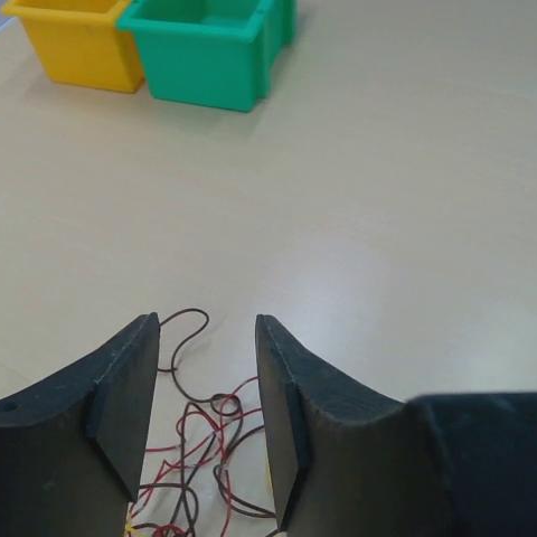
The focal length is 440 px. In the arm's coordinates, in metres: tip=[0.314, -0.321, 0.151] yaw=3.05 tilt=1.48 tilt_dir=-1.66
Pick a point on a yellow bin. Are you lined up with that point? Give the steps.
Yellow bin: pixel (82, 50)
Where the gripper would land if it went straight down: (242, 426)
Gap right in the picture ≈ -0.130 m
Gap up in the picture ≈ 0.323 m
Picture right, in the arm's axes = (cos(yaw), sin(yaw)) = (cos(3.05), sin(3.05)) = (-0.996, 0.091)
Picture up, in the arm's axes = (-sin(yaw), cos(yaw)) = (-0.091, -0.996)
Move = gap right × picture right + gap up × picture up = -0.130 × (-0.996, 0.091) + 0.323 × (-0.091, -0.996) = (0.100, -0.334) m
Goal = tip + move = (0.314, -0.321) + (0.100, -0.334) = (0.414, -0.655) m
Length of the move = √(0.100² + (-0.334)²) = 0.349 m
Lined up (within 0.02 m)? 0.349 ≥ 0.02, so no
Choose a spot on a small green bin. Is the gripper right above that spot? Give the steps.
Small green bin: pixel (209, 53)
Where the gripper would land if it went straight down: (242, 426)
Gap right in the picture ≈ -0.011 m
Gap up in the picture ≈ 0.279 m
Picture right, in the arm's axes = (cos(yaw), sin(yaw)) = (cos(3.05), sin(3.05)) = (-0.996, 0.091)
Picture up, in the arm's axes = (-sin(yaw), cos(yaw)) = (-0.091, -0.996)
Move = gap right × picture right + gap up × picture up = -0.011 × (-0.996, 0.091) + 0.279 × (-0.091, -0.996) = (-0.014, -0.279) m
Goal = tip + move = (0.314, -0.321) + (-0.014, -0.279) = (0.300, -0.600) m
Length of the move = √((-0.014)² + (-0.279)²) = 0.279 m
Lined up (within 0.02 m)? 0.279 ≥ 0.02, so no
